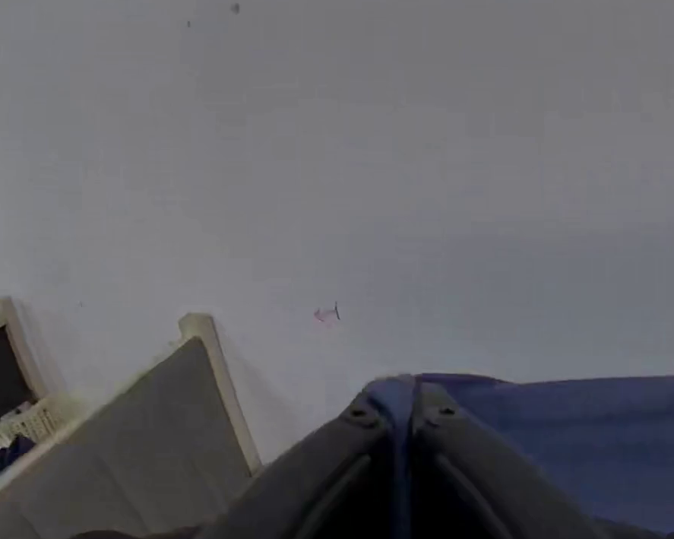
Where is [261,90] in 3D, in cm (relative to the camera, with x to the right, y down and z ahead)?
(-12.7, -28.3, 64.9)

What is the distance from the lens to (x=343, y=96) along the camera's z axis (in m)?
0.609

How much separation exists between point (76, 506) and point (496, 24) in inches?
35.57

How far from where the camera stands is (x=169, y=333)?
3.029 feet

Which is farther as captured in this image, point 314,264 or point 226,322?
point 226,322

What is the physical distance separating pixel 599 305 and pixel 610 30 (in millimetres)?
414

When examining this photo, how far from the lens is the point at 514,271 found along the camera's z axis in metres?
0.616

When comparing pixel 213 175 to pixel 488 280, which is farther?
pixel 213 175

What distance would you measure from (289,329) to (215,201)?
26.8 cm

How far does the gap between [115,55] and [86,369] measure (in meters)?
0.871

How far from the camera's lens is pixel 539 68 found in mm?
497

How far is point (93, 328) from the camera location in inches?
40.98

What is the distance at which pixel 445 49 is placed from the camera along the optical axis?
1.747 ft

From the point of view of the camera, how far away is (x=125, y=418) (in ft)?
2.067

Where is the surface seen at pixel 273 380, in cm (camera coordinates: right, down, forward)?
(-13.2, 22.6, 86.5)

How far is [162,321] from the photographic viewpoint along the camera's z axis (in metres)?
0.917

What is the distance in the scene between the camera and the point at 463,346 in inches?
27.22

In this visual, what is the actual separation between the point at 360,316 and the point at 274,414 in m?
0.336

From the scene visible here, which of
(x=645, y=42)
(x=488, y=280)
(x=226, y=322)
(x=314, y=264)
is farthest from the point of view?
(x=226, y=322)

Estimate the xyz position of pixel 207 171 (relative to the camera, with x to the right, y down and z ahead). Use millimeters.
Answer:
(-235, -168, 740)

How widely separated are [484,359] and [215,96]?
2.086 feet

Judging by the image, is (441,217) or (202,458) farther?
(202,458)

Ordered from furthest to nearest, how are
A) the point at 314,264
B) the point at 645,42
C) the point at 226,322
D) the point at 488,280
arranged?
the point at 226,322, the point at 314,264, the point at 488,280, the point at 645,42
